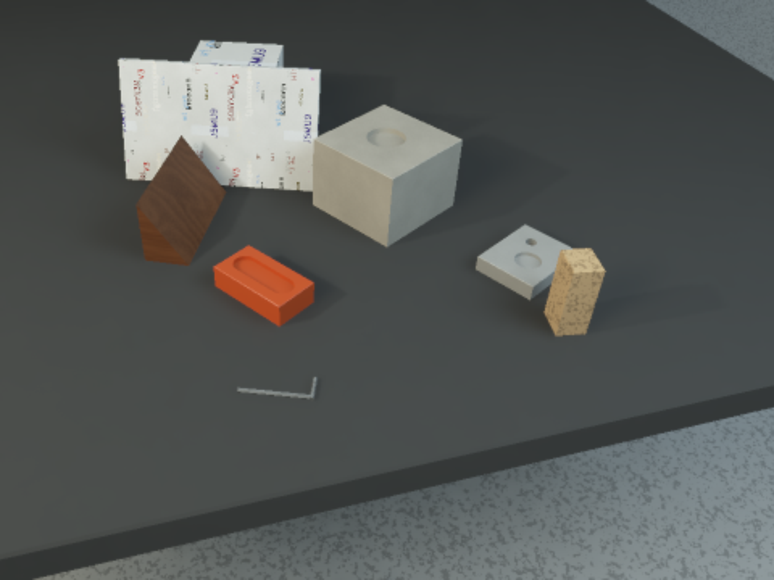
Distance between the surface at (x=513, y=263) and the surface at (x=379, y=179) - 0.124 m
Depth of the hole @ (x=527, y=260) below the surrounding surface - 0.003 m
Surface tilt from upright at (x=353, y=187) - 0 deg
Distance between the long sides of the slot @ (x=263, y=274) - 0.019 m
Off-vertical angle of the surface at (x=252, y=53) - 90 deg
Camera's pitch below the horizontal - 40 deg
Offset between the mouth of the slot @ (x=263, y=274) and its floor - 0.004 m
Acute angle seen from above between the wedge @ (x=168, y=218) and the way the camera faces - 4 deg
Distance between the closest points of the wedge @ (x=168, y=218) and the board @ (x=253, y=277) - 0.034 m
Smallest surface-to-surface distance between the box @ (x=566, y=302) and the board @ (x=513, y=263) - 0.017 m
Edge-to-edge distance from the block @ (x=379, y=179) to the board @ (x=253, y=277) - 0.092 m
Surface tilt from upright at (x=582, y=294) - 0 deg
